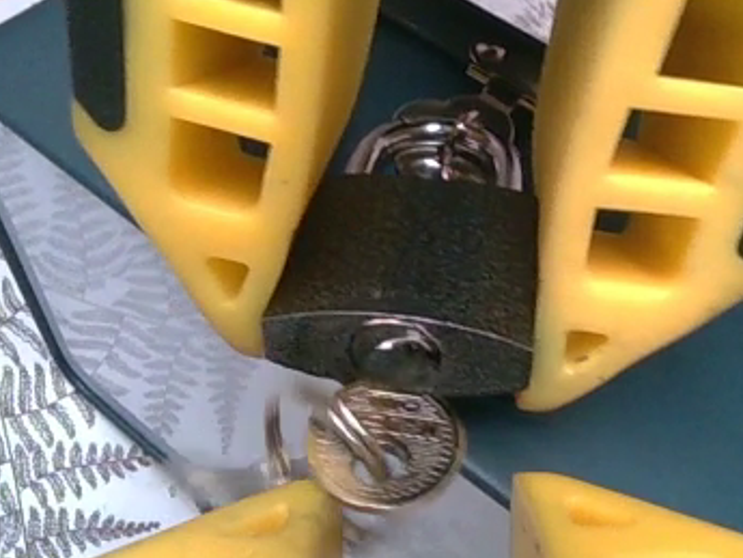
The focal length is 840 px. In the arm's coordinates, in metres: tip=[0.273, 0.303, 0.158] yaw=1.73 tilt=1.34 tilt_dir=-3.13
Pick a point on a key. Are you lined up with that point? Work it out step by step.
Key: at (386, 444)
Where the gripper would land if lowered straight down: (428, 515)
Offset right in the picture: about -0.009 m
Offset up in the picture: about 0.003 m
Picture right, in the arm's axes = (cos(yaw), sin(yaw)) = (cos(1.73), sin(1.73)) = (-0.159, 0.987)
Picture up, in the arm's axes = (-sin(yaw), cos(yaw)) = (-0.987, -0.159)
Move = offset right * picture right + offset up * picture up = -0.009 * (-0.159, 0.987) + 0.003 * (-0.987, -0.159) = (-0.002, -0.009) m
Goal = tip + move = (0.273, 0.303) + (-0.002, -0.009) = (0.271, 0.294) m
Length of the move = sqrt((-0.002)^2 + (-0.009)^2) = 0.009 m
Lined up (within 0.02 m)? 0.009 < 0.02, so yes
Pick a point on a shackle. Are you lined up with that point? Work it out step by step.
Shackle: at (444, 143)
Where the gripper would land if lowered straight down: (428, 515)
Offset right in the picture: about -0.006 m
Offset up in the picture: about 0.046 m
Picture right, in the arm's axes = (cos(yaw), sin(yaw)) = (cos(1.73), sin(1.73)) = (-0.159, 0.987)
Picture up, in the arm's axes = (-sin(yaw), cos(yaw)) = (-0.987, -0.159)
Move = offset right * picture right + offset up * picture up = -0.006 * (-0.159, 0.987) + 0.046 * (-0.987, -0.159) = (-0.044, -0.013) m
Goal = tip + move = (0.273, 0.303) + (-0.044, -0.013) = (0.229, 0.290) m
Length of the move = sqrt((-0.044)^2 + (-0.013)^2) = 0.046 m
Lined up (within 0.02 m)? 0.046 >= 0.02, so no
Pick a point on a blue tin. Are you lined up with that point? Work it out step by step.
Blue tin: at (733, 434)
Where the gripper would land if lowered straight down: (428, 515)
Offset right in the picture: about 0.041 m
Offset up in the picture: about 0.017 m
Picture right, in the arm's axes = (cos(yaw), sin(yaw)) = (cos(1.73), sin(1.73)) = (-0.159, 0.987)
Picture up, in the arm's axes = (-sin(yaw), cos(yaw)) = (-0.987, -0.159)
Move = offset right * picture right + offset up * picture up = 0.041 * (-0.159, 0.987) + 0.017 * (-0.987, -0.159) = (-0.023, 0.038) m
Goal = tip + move = (0.273, 0.303) + (-0.023, 0.038) = (0.250, 0.341) m
Length of the move = sqrt((-0.023)^2 + 0.038^2) = 0.044 m
Lined up (within 0.02 m)? 0.044 >= 0.02, so no
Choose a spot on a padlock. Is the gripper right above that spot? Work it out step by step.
Padlock: at (408, 294)
Where the gripper would land if lowered straight down: (428, 515)
Offset right in the picture: about -0.012 m
Offset up in the picture: about 0.016 m
Picture right, in the arm's axes = (cos(yaw), sin(yaw)) = (cos(1.73), sin(1.73)) = (-0.159, 0.987)
Picture up, in the arm's axes = (-sin(yaw), cos(yaw)) = (-0.987, -0.159)
Move = offset right * picture right + offset up * picture up = -0.012 * (-0.159, 0.987) + 0.016 * (-0.987, -0.159) = (-0.014, -0.014) m
Goal = tip + move = (0.273, 0.303) + (-0.014, -0.014) = (0.259, 0.289) m
Length of the move = sqrt((-0.014)^2 + (-0.014)^2) = 0.01980 m
Lined up (within 0.02 m)? 0.01980 < 0.02, so yes
